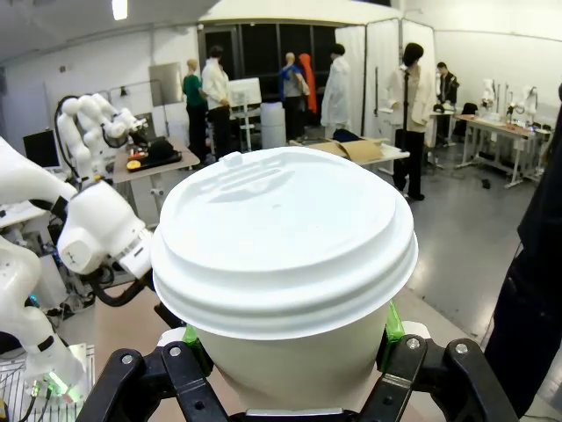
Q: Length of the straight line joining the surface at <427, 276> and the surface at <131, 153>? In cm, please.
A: about 240.9 centimeters
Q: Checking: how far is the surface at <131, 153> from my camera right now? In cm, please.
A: about 212.8 centimeters
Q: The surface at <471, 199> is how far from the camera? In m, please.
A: about 3.484 meters
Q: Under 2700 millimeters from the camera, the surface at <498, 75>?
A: no
